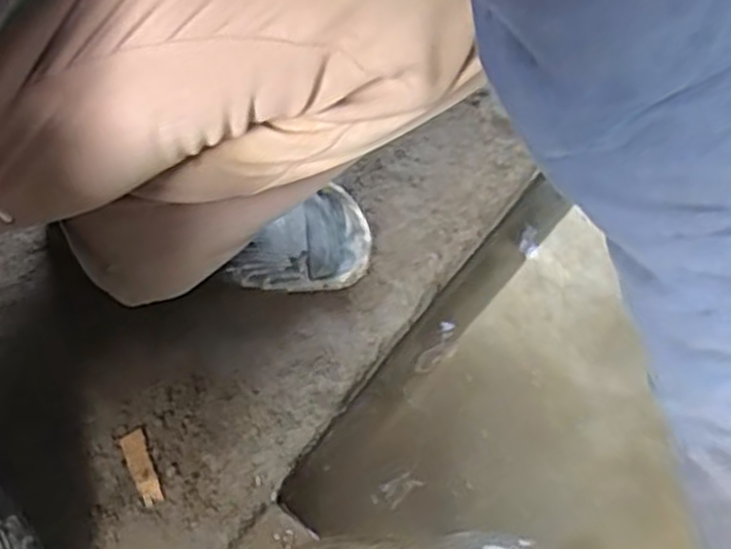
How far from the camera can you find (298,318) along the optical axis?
65.8 cm

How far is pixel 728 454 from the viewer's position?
28.0 cm

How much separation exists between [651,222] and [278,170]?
6.85 inches

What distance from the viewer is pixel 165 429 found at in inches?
23.87

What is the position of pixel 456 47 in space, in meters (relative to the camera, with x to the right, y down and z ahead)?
(0.031, -0.079, 0.271)

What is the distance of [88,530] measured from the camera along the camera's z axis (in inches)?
22.27

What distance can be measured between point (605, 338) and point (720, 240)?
54.0 centimetres

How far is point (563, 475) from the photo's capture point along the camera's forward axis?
0.71 meters

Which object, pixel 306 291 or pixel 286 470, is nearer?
pixel 286 470

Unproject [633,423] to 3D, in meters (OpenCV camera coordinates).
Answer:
(0.250, 0.140, 0.740)

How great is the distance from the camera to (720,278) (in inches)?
10.38

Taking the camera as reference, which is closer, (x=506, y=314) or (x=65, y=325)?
(x=65, y=325)

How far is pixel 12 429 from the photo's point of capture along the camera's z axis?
23.73 inches

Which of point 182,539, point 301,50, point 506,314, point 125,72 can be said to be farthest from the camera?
point 506,314

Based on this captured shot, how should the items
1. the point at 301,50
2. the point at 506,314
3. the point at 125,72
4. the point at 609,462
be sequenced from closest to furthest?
the point at 301,50
the point at 125,72
the point at 609,462
the point at 506,314

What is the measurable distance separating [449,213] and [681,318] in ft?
1.49

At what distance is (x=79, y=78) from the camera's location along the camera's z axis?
1.054 ft

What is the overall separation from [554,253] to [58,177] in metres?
0.57

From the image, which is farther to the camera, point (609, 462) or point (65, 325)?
point (609, 462)

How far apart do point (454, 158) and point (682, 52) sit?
1.726ft

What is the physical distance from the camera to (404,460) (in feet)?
2.38

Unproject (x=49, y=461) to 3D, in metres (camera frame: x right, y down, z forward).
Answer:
(-0.254, 0.151, 0.592)

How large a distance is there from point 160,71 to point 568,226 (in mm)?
603
